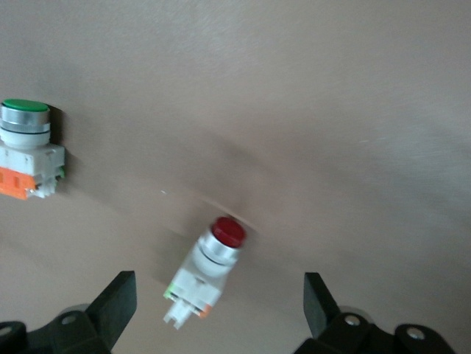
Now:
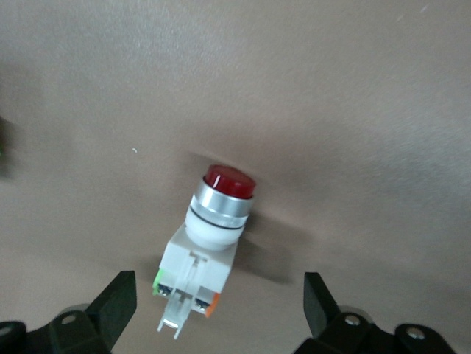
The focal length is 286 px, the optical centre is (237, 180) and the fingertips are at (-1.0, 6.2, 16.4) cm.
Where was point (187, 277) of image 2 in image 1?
[190, 291]
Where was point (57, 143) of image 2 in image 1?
[106, 177]
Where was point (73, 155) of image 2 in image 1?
[116, 188]
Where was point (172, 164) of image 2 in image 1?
[189, 206]
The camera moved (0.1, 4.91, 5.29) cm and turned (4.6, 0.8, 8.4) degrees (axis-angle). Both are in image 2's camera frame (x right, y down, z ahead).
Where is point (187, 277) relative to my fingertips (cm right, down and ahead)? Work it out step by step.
Same point in image 1: (190, 291)
Lens distortion: small
With the camera's turn undone = (190, 291) rotated by (-4.6, -0.8, -8.4) degrees = (203, 325)
Disparity in y = 325 − 277 = 48 px
Pixels from centre = 325 − 180 = 145 px
Depth = (focal length × move down − pixels from centre × move ahead) / disparity = (286 × 4.91 − 145 × 5.29) / 48 = (1404.26 − 767.05) / 48 = 637.21 / 48 = 13.3 cm
Right of the camera = (x − centre x) × depth / focal length = (187 − 237) × 13.3 / 286 = -2.3 cm
Down from the camera = (y − centre y) × depth / focal length = (277 − 180) × 13.3 / 286 = 4.5 cm
Offset = (right, down, depth) − fingertips = (-2.3, 4.5, 13.3) − (-1.0, 6.2, 16.4) = (-1.3, -1.7, -3.1) cm
Is that point where the fingertips would close? no
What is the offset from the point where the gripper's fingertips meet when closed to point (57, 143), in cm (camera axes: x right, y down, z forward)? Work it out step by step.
Same point in image 1: (106, 177)
Lens distortion: small
With the camera's turn undone = (106, 177) rotated by (-4.6, -0.8, -8.4) degrees = (103, 220)
Disparity in y = 220 − 143 = 77 px
Pixels from centre = 220 − 180 = 40 px
Depth = (focal length × move down − pixels from centre × move ahead) / disparity = (286 × 4.91 − 40 × 5.29) / 77 = (1404.26 − 211.6) / 77 = 1192.66 / 77 = 15.5 cm
Right of the camera = (x − centre x) × depth / focal length = (57 − 237) × 15.5 / 286 = -9.8 cm
Down from the camera = (y − centre y) × depth / focal length = (143 − 180) × 15.5 / 286 = -2.0 cm
Offset = (right, down, depth) − fingertips = (-9.8, -2.0, 15.5) − (-1.0, 6.2, 16.4) = (-8.8, -8.2, -0.9) cm
Is that point where the fingertips would close? no
